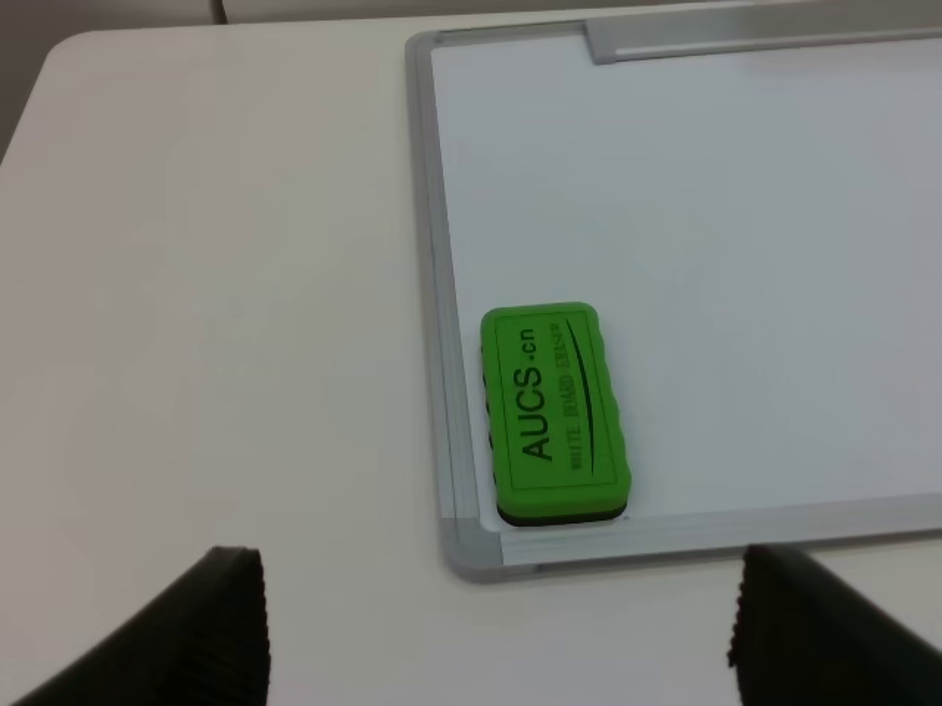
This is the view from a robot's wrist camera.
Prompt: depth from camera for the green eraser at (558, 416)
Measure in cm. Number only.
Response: 40.1

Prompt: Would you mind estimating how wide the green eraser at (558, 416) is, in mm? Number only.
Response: 59

